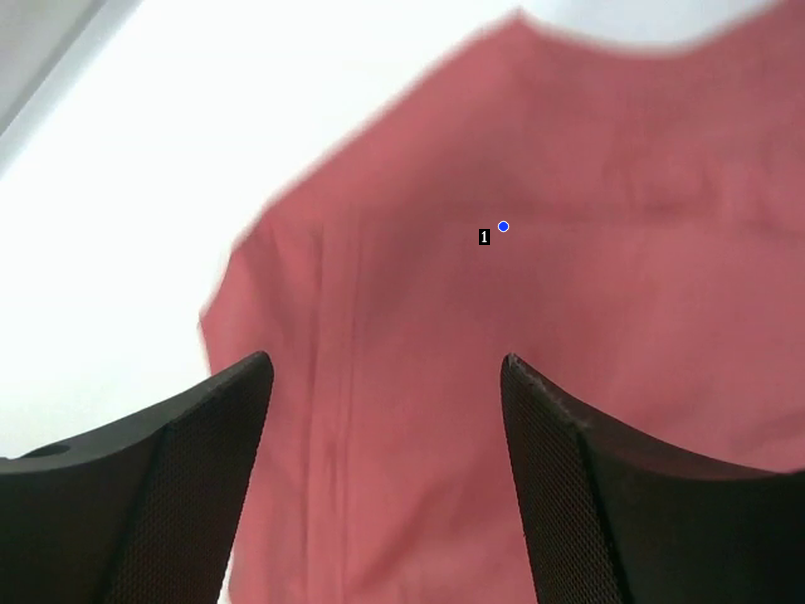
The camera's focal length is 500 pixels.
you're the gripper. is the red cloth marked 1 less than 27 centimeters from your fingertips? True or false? True.
